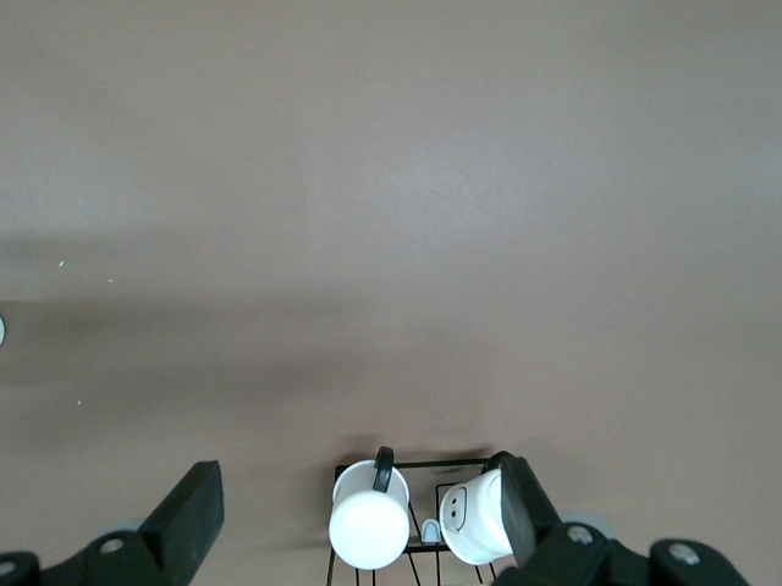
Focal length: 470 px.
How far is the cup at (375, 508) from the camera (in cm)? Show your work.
True size ~ 8.2 cm
Edge pixels: (332, 508), (407, 508)
Size in the image = 407 - 332 = 75 px
Depth = focal length * true size / size in the image = 470 * 8.2 / 75 = 51.4 cm
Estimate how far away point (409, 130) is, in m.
0.59
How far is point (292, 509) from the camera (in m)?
0.66
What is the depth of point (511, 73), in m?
0.59
